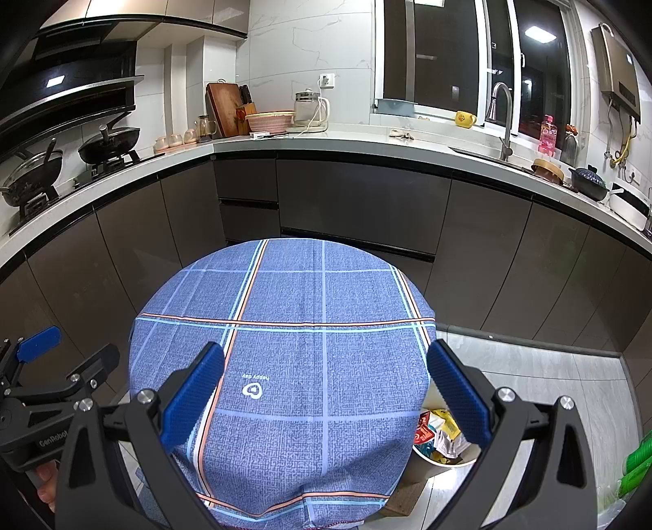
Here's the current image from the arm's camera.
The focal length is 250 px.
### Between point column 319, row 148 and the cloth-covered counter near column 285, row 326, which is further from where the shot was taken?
Point column 319, row 148.

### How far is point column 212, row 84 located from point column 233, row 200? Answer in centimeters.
About 82.2 centimeters.

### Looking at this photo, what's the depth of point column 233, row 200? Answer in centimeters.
About 112.7 centimeters.

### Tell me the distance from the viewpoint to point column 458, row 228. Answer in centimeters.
About 83.3 centimeters.

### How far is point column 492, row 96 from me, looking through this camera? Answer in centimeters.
About 75.5 centimeters.

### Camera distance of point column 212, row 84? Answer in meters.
About 1.089 meters.

